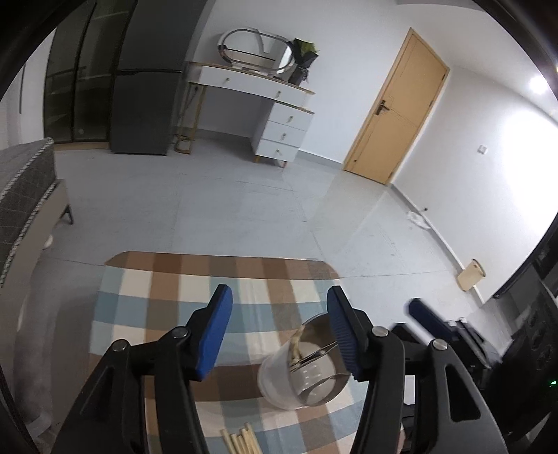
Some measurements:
Locate a desk and estimate the distance from the camera (centimeters). -> [167, 300], 35.2 cm
Is the holder near [302, 363] nearer the camera than the spot at pixel [259, 310], or is it the reverse? Reply in plain English. -> The nearer one is the holder near [302, 363].
please estimate depth for the spot at pixel [307, 133]
Use centimeters. Reply in plain English. -> Roughly 201.8 cm from the viewpoint.
